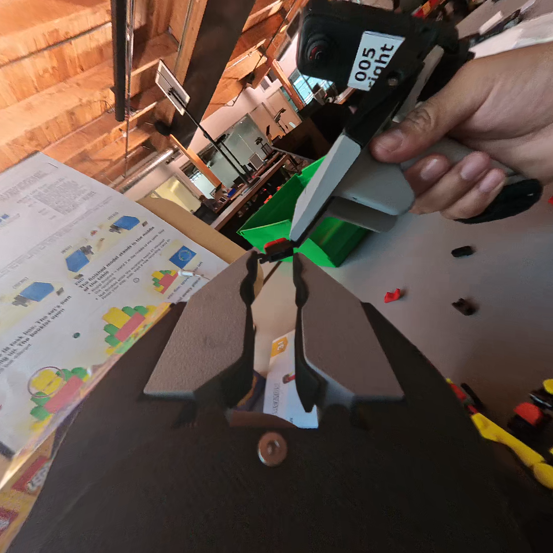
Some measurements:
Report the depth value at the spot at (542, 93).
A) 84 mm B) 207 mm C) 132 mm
C

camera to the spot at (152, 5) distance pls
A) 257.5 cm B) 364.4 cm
B

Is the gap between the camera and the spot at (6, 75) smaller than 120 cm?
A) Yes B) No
B

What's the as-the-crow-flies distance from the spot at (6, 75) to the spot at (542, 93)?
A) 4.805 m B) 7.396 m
A

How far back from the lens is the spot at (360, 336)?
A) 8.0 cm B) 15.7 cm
A

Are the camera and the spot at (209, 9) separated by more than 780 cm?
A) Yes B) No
B

